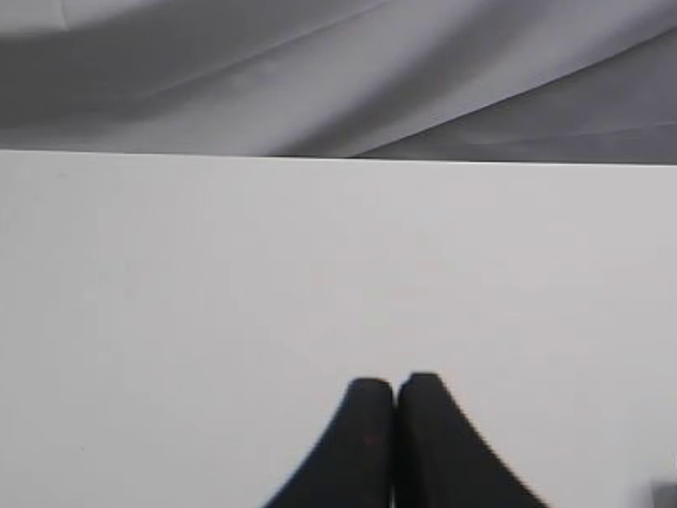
Depth to the surface at (328,378), please.
It's about 0.439 m away.
Could you tell me how far apart the surface at (278,106) and the surface at (373,232) really are?
0.659 m
Which object has the greater depth, the surface at (275,434) or the surface at (373,232)?
It would be the surface at (373,232).
need distance the surface at (555,121) to the surface at (507,110)
My estimate is 0.069 m.
